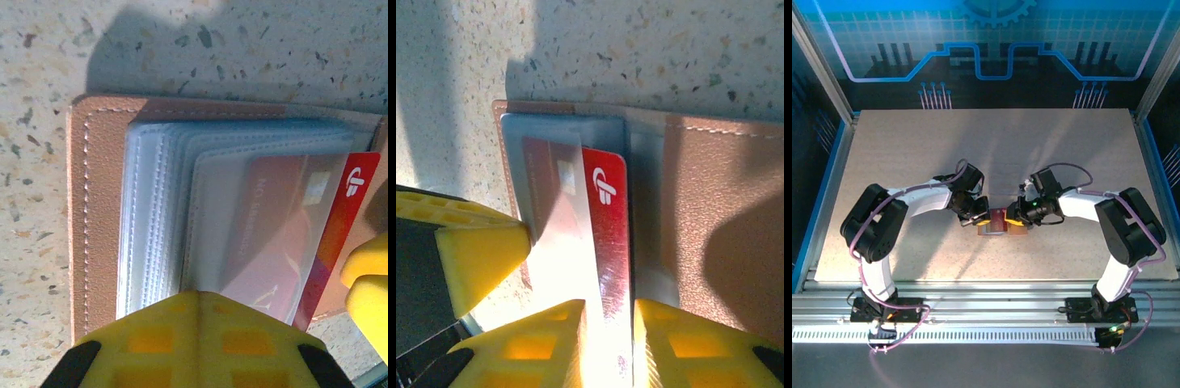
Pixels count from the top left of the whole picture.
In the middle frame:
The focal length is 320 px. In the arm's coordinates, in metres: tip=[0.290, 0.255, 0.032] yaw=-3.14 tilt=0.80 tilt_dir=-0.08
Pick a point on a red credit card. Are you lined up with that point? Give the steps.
Red credit card: pixel (610, 212)
Spot straight below the gripper: (655, 282)
Error right in the picture ≈ -0.010 m
Error up in the picture ≈ 0.027 m
Picture right, in the arm's axes = (cos(yaw), sin(yaw)) = (cos(-3.14), sin(-3.14)) = (-1.000, -0.002)
Picture up, in the arm's axes = (-sin(yaw), cos(yaw)) = (0.002, -1.000)
Move = error right * picture right + error up * picture up = -0.010 * (-1.000, -0.002) + 0.027 * (0.002, -1.000) = (0.010, -0.027) m
Goal = tip + move = (0.290, 0.255) + (0.010, -0.027) = (0.300, 0.228) m
Length of the move = sqrt(0.010^2 + (-0.027)^2) = 0.029 m
Lined up (within 0.02 m)? 0.029 >= 0.02, so no
